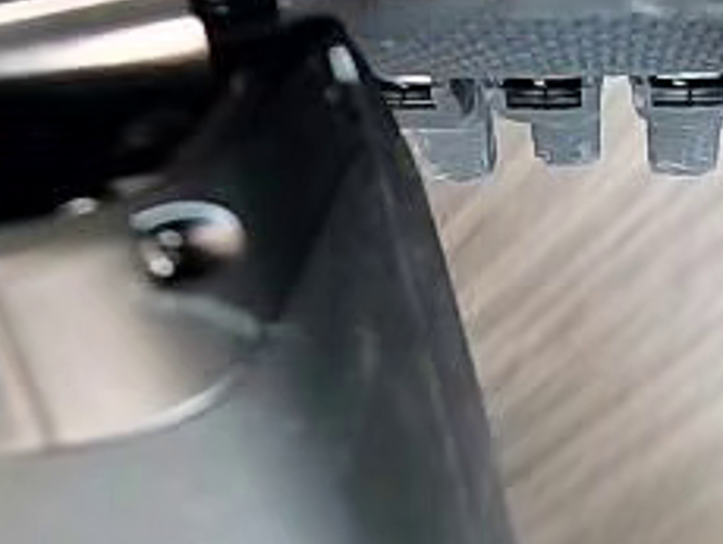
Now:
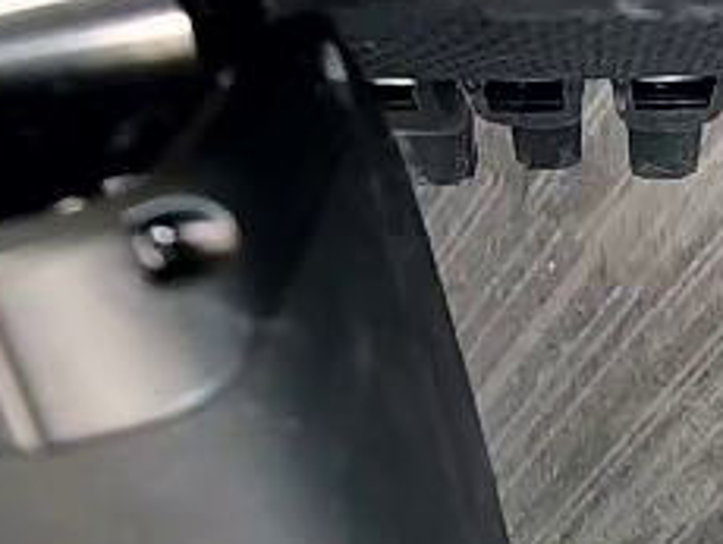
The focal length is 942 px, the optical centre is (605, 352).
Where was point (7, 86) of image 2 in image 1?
on the gripper
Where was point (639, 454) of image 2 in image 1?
hidden
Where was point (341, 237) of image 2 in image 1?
on the gripper
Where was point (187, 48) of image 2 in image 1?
on the gripper
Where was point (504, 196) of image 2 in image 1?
hidden
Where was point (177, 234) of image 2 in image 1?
on the gripper
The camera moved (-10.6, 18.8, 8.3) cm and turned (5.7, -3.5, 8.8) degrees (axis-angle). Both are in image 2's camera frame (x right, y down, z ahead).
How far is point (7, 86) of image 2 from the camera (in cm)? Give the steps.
Match in image 1: it moves with the camera, so can't triangulate
Depth by eye ≈ 5.2 cm
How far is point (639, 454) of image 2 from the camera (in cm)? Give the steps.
Match in image 1: hidden, so can't triangulate
Depth by eye ≈ 69.9 cm
